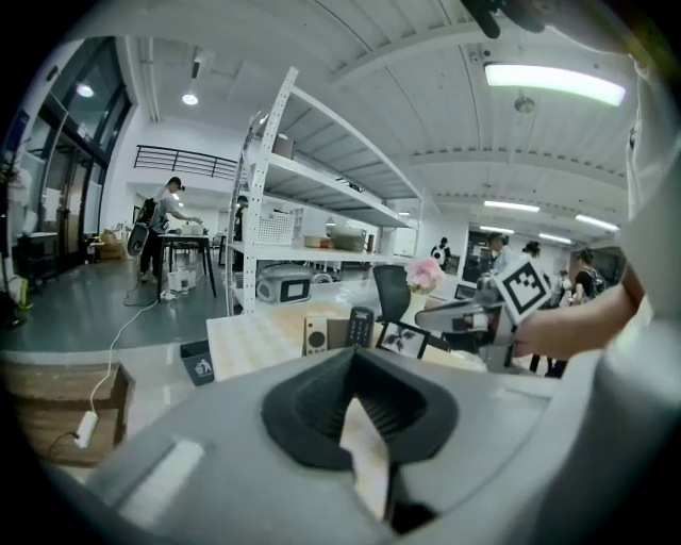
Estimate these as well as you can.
Query: Between the point at (232, 243) and the point at pixel (361, 325), which is at greater depth?
Result: The point at (232, 243).
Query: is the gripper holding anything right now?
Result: nothing that i can clearly see
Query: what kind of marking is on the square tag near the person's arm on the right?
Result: it has a black and white blocky pattern, like a fiducial marker.
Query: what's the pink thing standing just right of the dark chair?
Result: it's a pink flower in a pale vase.
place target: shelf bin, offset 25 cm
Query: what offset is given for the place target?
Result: the offset given is 25 cm.
